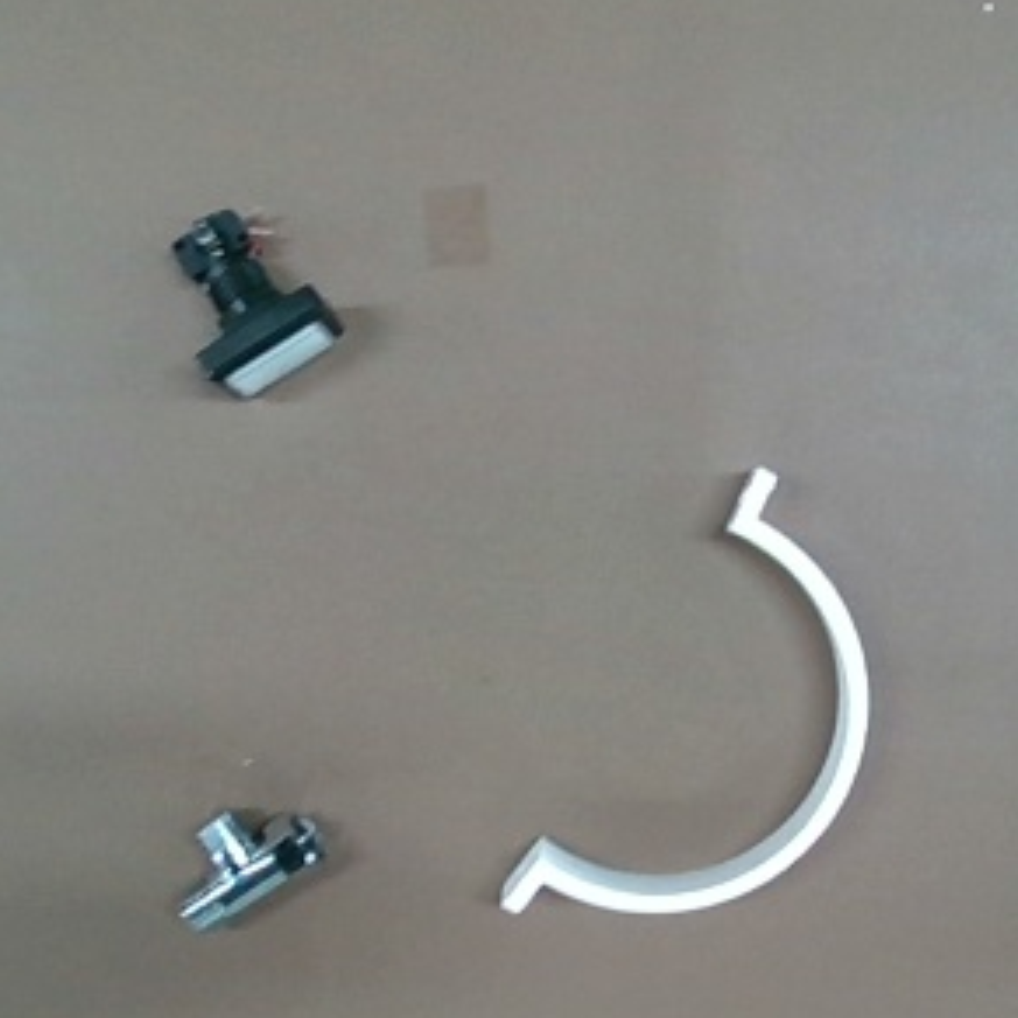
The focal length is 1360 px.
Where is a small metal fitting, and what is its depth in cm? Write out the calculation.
Position in the image: (250, 862)
Edges: (193, 889), (303, 816)
Size in the image = √((303 - 193)² + (889 - 816)²) = 132 px
True size ≈ 5.2 cm
Distance from the camera = focal length × true size / size in the image = 1360 × 5.2 / 132 = 53.6 cm
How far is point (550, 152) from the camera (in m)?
0.512
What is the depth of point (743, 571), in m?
0.529
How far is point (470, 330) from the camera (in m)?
0.519
